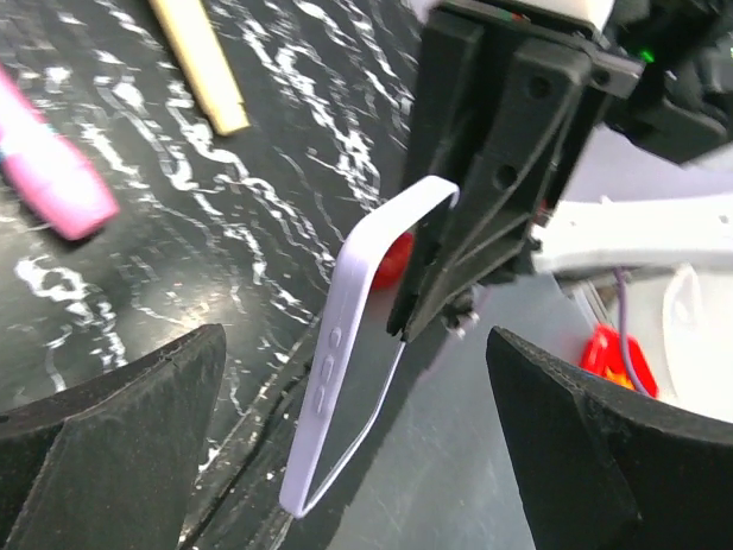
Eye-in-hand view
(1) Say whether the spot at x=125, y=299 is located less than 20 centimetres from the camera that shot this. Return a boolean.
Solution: false
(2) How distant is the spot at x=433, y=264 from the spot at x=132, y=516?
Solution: About 13.5 centimetres, straight-line.
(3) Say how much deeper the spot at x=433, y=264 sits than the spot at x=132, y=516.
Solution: 10.2 centimetres farther.
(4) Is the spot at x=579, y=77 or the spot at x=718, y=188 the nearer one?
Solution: The spot at x=579, y=77 is nearer the lens.
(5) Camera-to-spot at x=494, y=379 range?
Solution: The camera is 13.9 centimetres from the spot at x=494, y=379.
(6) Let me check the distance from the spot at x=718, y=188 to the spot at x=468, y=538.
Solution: Looks like 53.5 centimetres.
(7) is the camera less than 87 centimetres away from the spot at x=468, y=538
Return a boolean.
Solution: true
